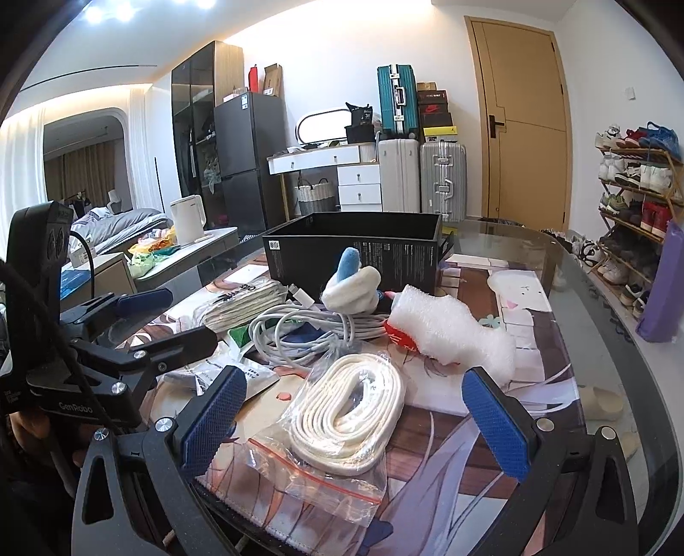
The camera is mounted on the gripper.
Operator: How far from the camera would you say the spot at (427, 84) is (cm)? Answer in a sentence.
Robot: From where the picture was taken, the spot at (427, 84) is about 154.6 centimetres away.
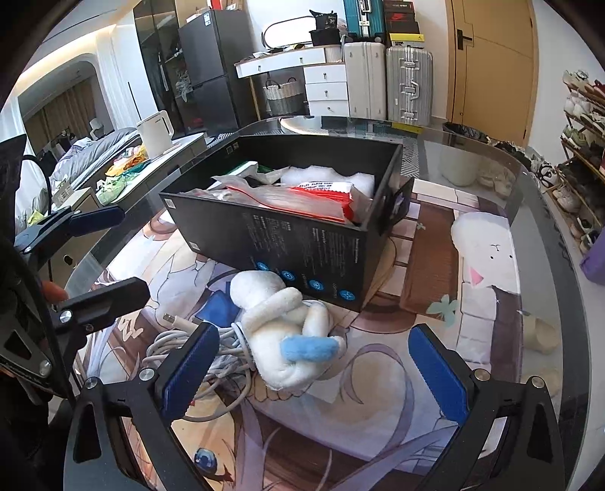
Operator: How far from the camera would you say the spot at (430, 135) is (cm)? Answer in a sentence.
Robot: From where the picture was taken, the spot at (430, 135) is about 40.3 centimetres away.
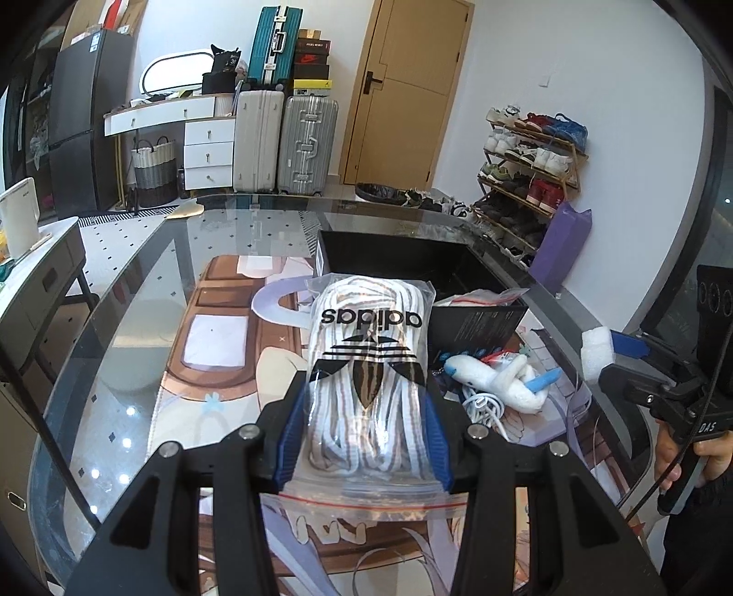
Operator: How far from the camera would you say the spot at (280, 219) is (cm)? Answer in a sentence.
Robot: From where the picture was taken, the spot at (280, 219) is about 47.0 centimetres away.
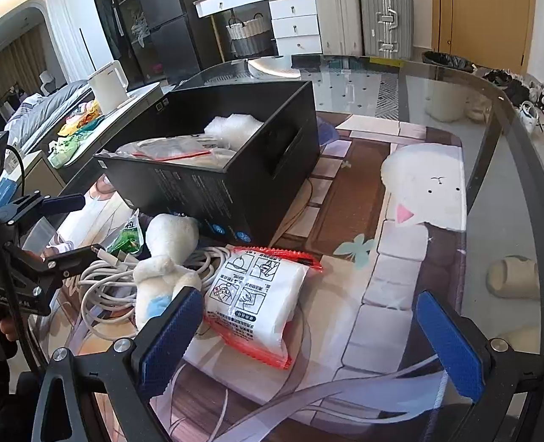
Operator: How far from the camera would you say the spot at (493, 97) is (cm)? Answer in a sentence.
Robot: From where the picture was taken, the spot at (493, 97) is about 27.6 centimetres away.
